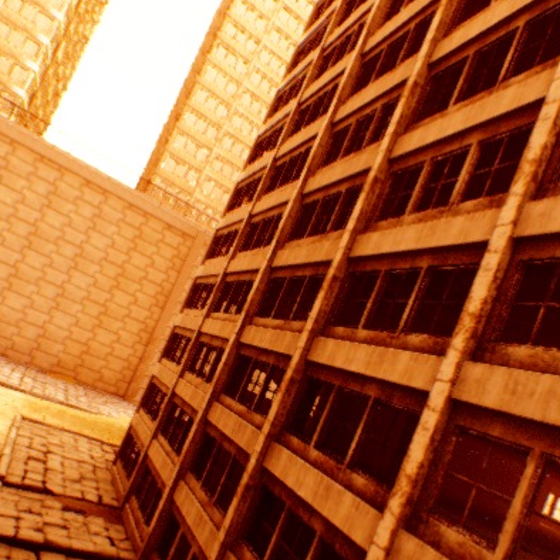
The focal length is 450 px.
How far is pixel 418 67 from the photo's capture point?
14024 millimetres

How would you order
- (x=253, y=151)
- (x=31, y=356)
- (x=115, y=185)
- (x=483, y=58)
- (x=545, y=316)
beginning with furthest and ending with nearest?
1. (x=115, y=185)
2. (x=31, y=356)
3. (x=253, y=151)
4. (x=483, y=58)
5. (x=545, y=316)

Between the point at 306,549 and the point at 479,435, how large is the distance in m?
9.25

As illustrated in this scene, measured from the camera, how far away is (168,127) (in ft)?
215

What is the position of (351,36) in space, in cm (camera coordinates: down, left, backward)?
(-1051, -314, -2202)

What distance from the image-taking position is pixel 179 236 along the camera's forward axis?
4611cm

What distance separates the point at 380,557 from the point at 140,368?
131 feet

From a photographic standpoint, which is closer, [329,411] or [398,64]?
[329,411]

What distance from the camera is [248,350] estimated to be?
1573cm

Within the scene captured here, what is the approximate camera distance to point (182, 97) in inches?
2616

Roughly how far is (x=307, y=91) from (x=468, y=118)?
13.6 m

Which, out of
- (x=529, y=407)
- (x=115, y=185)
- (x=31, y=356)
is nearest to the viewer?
(x=529, y=407)

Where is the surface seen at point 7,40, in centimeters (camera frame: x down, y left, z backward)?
(-2332, 2716, -4879)

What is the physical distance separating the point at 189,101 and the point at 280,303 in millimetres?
47486

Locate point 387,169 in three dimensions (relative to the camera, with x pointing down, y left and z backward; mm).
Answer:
(-2951, -2980, -13367)

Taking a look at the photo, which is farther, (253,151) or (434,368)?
(253,151)

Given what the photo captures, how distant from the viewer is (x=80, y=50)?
70.1m

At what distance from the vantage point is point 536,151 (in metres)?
8.66

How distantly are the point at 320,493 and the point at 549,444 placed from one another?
4677 mm

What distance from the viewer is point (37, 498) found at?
56.3 feet

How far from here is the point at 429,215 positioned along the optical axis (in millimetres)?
10716

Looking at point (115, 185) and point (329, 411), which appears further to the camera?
point (115, 185)

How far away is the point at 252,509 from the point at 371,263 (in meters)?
7.03
